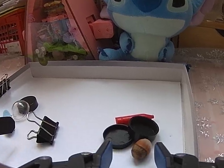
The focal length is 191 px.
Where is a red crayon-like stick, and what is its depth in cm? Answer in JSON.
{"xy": [124, 119], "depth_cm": 22.3}
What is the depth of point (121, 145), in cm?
19.4
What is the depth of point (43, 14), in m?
0.33
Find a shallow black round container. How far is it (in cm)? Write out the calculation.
Pixel: (144, 128)
Edge pixels: (131, 128), (158, 128)
Size in pixels = 158 − 131 = 27 px
True size ≈ 3.1 cm
Depth = focal length × true size / size in pixels = 191 × 3.1 / 27 = 21.9 cm
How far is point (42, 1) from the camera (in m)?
0.31
